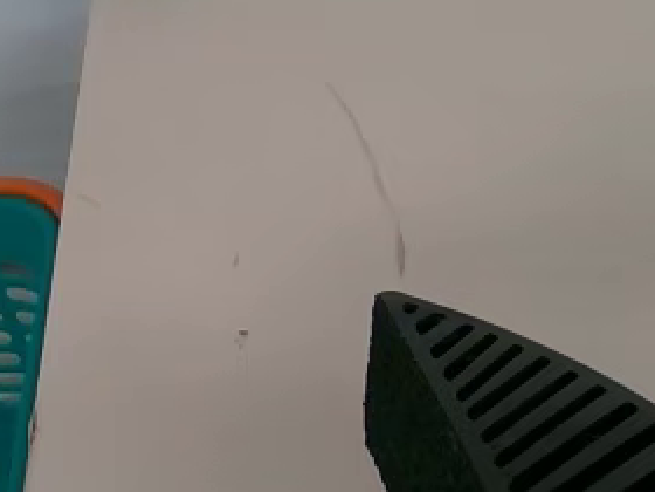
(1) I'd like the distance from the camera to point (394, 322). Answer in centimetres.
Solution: About 12.6 cm
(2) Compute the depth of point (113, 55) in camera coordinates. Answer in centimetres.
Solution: About 41.1 cm
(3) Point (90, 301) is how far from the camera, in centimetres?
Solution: About 32.2 cm
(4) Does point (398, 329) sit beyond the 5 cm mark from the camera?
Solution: Yes
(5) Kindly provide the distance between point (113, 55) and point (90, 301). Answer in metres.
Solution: About 0.139 m
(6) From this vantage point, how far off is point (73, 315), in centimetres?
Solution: About 31.8 cm
